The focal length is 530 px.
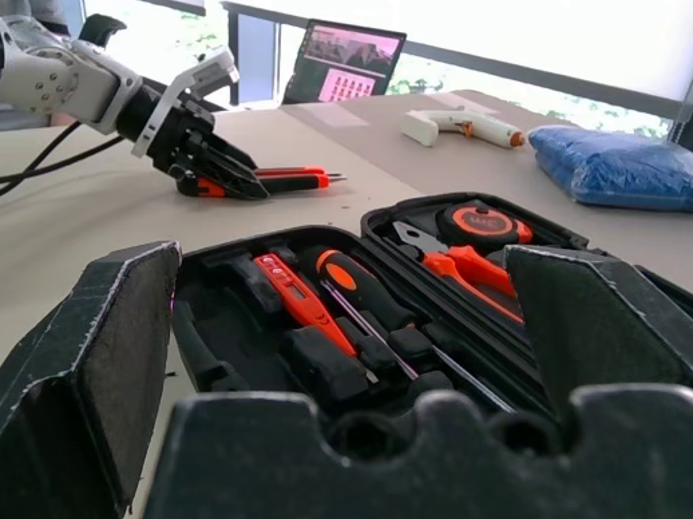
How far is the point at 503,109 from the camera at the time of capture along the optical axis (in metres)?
0.855

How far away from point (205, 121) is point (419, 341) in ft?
0.847

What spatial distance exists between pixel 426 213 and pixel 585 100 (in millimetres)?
604

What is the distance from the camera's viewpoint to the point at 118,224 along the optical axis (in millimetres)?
402

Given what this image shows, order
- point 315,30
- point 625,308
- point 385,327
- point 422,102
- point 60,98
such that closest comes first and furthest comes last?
point 625,308
point 385,327
point 60,98
point 422,102
point 315,30

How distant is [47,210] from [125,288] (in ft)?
1.304

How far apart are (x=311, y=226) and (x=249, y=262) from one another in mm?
58

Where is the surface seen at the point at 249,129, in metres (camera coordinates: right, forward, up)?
(-0.121, 0.651, 0.164)

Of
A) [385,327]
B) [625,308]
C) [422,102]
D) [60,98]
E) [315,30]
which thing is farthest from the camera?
[315,30]

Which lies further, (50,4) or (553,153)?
(50,4)

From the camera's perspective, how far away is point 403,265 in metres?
0.340

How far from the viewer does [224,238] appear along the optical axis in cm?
40.3

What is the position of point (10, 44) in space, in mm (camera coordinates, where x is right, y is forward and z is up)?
(-222, 328, 142)

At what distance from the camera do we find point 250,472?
0.044 meters

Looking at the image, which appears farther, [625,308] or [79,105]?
[79,105]

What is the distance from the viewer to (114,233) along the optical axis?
1.277ft

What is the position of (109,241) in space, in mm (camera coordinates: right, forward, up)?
(-174, 377, 14)

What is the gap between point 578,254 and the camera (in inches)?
3.38

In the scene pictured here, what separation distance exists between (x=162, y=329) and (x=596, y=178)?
1.658ft

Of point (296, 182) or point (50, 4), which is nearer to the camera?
point (296, 182)

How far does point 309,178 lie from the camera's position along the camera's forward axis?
0.482 m

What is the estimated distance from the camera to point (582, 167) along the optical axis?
51.8cm

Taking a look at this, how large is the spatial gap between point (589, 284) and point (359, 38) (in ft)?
3.315
